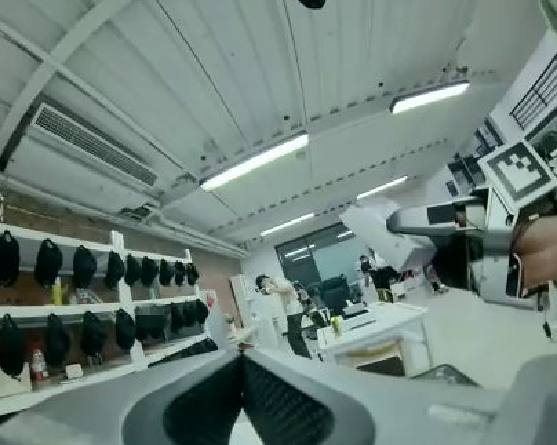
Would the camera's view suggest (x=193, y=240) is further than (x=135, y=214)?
Yes

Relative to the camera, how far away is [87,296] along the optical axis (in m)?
1.00

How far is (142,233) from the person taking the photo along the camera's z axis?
242.3 cm

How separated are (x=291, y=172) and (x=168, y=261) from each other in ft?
7.50

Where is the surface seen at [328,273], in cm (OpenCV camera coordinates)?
(125.7, 123.1, 506.2)

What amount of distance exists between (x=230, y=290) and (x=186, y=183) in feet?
9.63

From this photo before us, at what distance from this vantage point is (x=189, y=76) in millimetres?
1350

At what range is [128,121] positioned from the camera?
4.028 feet

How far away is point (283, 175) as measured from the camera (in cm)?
328.6

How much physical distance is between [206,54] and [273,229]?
139.50 inches

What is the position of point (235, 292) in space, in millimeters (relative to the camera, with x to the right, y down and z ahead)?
(-974, 1628, 4542)

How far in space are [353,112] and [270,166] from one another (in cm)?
125.7

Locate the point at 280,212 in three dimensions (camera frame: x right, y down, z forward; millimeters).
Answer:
(48, -202, 4400)

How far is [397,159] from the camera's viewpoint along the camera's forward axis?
13.229 ft

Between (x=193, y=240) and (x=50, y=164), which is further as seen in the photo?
(x=193, y=240)

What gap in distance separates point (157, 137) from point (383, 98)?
8.347 ft

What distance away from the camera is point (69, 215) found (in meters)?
1.40

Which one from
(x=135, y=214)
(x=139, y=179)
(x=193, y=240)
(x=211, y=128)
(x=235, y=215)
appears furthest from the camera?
(x=235, y=215)

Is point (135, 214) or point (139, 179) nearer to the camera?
point (139, 179)

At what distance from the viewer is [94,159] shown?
126.4cm

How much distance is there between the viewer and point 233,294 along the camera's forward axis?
179.23 inches

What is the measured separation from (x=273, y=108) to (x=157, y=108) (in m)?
1.10

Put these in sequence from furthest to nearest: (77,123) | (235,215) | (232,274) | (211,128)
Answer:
(232,274)
(235,215)
(211,128)
(77,123)
